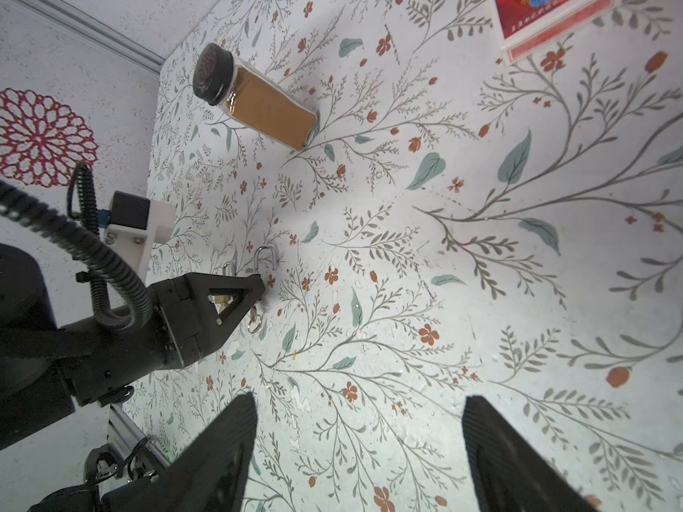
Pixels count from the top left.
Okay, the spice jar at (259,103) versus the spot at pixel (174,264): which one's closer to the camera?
spice jar at (259,103)
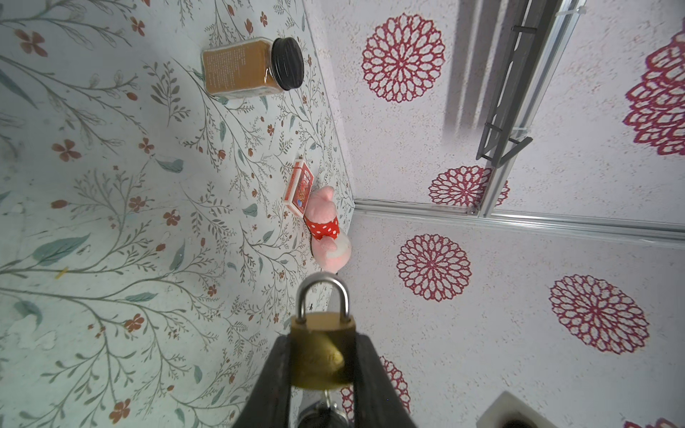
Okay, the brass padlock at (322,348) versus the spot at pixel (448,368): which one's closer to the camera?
brass padlock at (322,348)
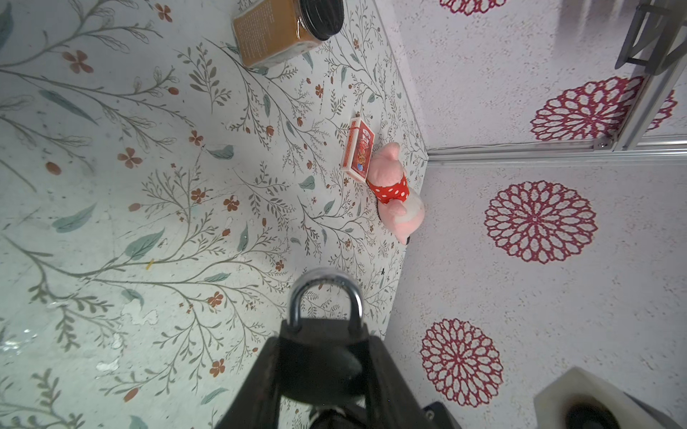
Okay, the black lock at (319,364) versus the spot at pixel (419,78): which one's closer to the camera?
black lock at (319,364)
